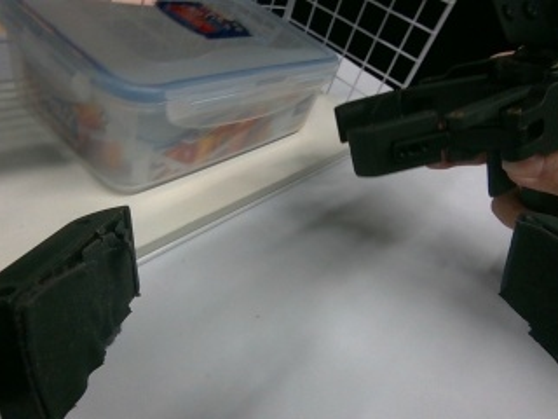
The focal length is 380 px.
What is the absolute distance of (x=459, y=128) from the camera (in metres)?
0.16

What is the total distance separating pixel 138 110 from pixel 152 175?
0.161ft

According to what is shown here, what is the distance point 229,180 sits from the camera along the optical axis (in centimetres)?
24.9

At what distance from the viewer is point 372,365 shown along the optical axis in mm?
200

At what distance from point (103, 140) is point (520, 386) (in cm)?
27.2

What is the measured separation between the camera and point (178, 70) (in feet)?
0.61

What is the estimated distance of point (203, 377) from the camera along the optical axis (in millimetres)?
167

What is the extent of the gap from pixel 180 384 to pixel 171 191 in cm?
10.9

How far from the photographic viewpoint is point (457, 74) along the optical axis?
22.9cm

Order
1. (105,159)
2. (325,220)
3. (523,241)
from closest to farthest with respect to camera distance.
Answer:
(523,241) < (105,159) < (325,220)

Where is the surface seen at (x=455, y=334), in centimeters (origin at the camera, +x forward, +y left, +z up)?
(23.5, -11.1, -7.8)

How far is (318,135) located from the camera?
0.34 m

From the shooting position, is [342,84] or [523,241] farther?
[342,84]

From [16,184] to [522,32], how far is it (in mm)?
277

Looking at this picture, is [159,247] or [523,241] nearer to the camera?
[523,241]

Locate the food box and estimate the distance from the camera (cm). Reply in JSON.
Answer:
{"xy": [168, 88], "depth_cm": 17.5}

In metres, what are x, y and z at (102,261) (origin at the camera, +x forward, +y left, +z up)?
(0.076, 0.036, -0.010)

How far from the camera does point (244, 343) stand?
0.19 m
